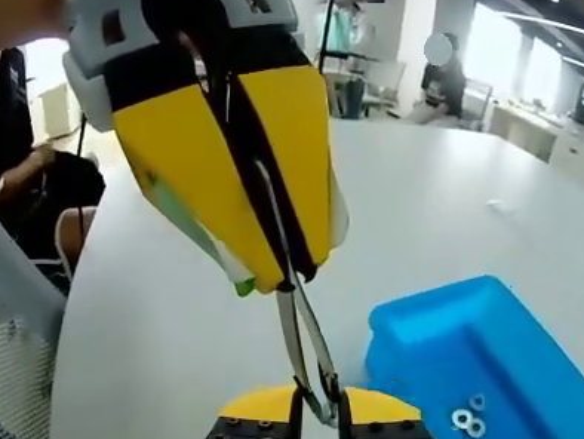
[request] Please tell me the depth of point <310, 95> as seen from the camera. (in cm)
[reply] 7.2 cm
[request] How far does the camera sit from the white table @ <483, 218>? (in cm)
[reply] 40.2 cm
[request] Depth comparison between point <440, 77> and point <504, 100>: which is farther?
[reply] point <504, 100>
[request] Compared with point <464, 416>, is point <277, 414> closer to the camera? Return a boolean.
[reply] true
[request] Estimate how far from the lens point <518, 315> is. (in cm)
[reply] 18.2 cm
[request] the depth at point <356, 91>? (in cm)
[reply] 235.0 cm
